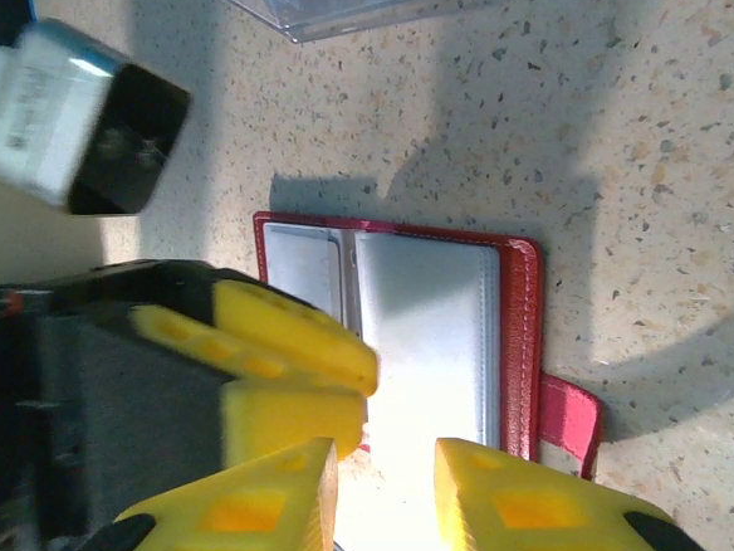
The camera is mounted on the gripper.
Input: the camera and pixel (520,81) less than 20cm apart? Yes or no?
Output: yes
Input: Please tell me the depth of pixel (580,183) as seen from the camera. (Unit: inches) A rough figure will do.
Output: 5in
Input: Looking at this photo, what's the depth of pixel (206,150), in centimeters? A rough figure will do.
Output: 29cm
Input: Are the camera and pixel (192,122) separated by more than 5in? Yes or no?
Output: yes
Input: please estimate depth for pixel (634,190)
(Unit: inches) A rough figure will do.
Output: 5in
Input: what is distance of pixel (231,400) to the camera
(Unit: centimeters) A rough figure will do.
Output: 10cm
